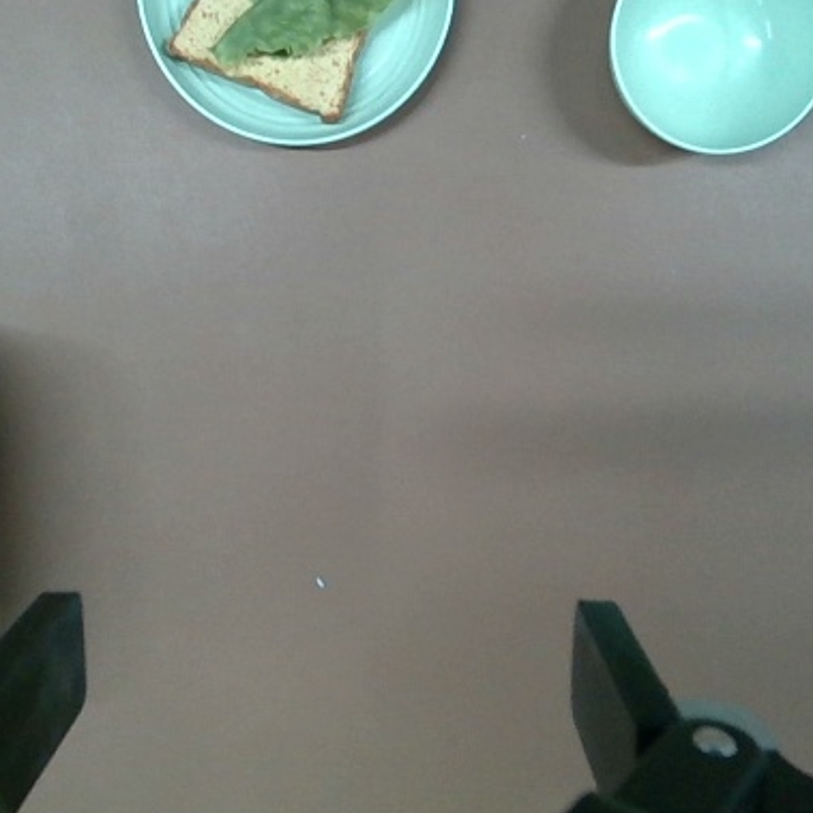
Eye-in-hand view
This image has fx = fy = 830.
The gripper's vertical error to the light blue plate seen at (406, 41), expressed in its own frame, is 21.5 centimeters up.
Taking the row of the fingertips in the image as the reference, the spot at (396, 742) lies below it.
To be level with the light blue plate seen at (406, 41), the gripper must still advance 38.8 centimeters.
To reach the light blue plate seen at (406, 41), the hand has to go right.
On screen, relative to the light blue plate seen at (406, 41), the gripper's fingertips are lower.
